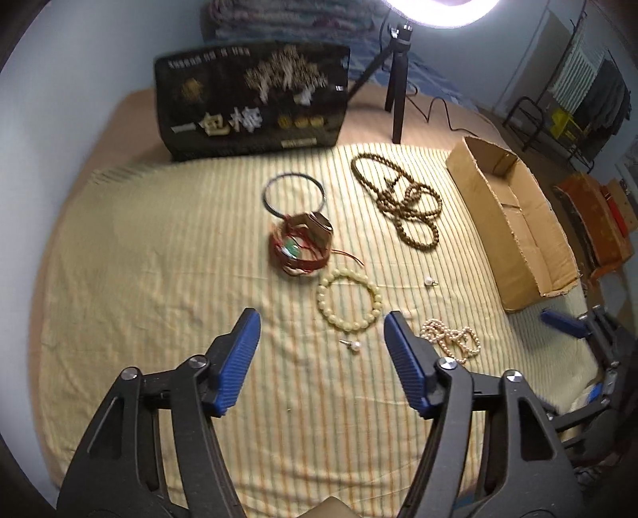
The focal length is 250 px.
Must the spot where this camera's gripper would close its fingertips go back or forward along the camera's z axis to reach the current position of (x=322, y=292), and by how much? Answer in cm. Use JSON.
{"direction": "forward", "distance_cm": 9.2}

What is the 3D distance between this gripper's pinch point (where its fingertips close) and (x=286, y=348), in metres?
0.086

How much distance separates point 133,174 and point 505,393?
407mm

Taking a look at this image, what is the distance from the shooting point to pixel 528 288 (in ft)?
0.646

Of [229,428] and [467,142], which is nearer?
[229,428]

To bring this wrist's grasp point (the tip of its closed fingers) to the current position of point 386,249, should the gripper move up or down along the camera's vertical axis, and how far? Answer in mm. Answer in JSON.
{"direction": "up", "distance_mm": 37}

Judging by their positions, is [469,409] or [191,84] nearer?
[469,409]

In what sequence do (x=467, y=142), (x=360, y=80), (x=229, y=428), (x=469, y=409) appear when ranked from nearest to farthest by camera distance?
(x=469, y=409)
(x=229, y=428)
(x=467, y=142)
(x=360, y=80)

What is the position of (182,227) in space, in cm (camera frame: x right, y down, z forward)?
(-14.5, -2.5, 23.2)

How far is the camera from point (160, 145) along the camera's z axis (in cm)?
28.8

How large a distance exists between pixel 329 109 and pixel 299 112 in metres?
0.039

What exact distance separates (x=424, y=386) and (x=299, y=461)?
0.164 meters

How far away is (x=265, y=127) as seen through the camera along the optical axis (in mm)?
270

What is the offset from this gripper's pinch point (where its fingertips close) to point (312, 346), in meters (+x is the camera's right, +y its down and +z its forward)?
(-0.006, 0.046, 0.069)

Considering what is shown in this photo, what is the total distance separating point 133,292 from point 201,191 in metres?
0.137

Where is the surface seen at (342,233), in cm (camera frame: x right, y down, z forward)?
(2.4, -1.9, 25.9)

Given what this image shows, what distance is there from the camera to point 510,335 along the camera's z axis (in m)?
0.224

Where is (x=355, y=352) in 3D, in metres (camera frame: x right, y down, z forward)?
(0.032, 0.088, 0.201)

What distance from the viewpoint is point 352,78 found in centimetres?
51.4

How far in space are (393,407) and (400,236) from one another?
7.09 inches

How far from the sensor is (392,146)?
13.58 inches

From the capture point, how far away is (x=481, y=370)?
0.201m

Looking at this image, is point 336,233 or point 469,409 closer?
point 469,409

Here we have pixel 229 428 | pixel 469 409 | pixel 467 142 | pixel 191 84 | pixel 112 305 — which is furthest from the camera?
pixel 467 142

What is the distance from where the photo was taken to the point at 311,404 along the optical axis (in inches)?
6.94

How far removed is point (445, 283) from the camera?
246 mm

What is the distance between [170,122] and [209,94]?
0.058 m
